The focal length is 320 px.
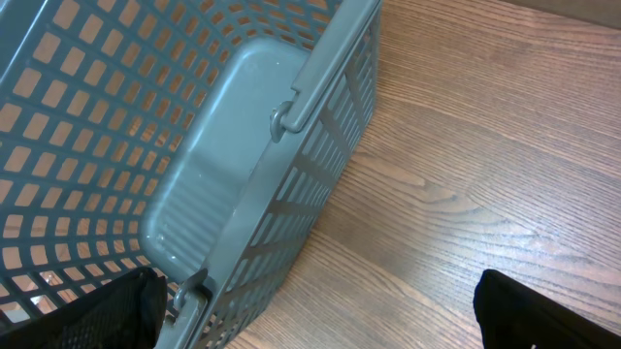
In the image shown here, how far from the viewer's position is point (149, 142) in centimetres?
41.4

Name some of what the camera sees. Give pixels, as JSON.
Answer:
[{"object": "grey mesh basket", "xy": [147, 116]}]

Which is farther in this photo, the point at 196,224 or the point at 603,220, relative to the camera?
the point at 196,224

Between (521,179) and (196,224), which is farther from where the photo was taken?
(196,224)

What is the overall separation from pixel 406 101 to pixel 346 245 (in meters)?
0.205

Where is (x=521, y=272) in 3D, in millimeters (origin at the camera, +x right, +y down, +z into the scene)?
(233, 108, 347)

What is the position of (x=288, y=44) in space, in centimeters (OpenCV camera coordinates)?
(-3.3, -18.6, 44.5)

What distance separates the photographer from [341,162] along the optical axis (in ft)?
1.122

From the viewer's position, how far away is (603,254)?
329mm

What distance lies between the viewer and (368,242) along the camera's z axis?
0.400m

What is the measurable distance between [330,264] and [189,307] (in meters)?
0.280

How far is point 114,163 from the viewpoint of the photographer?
38.7 cm

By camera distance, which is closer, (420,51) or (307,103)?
(307,103)

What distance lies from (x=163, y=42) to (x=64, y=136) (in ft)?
0.478

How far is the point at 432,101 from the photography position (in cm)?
40.7

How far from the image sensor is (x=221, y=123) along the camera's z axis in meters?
0.469

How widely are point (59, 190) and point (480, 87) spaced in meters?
0.507

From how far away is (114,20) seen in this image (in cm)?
29.9
